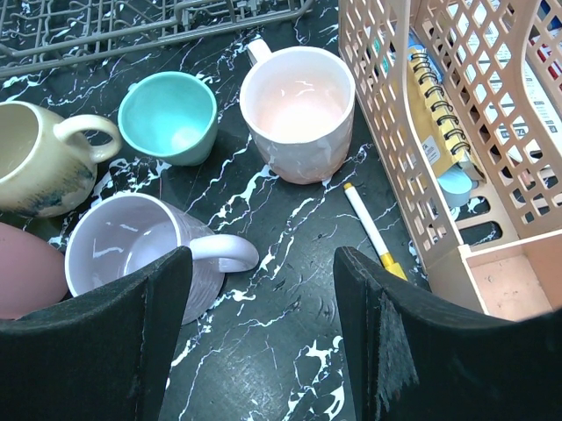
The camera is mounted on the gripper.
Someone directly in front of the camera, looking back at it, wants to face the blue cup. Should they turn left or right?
right
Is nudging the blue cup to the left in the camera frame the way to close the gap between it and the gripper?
no
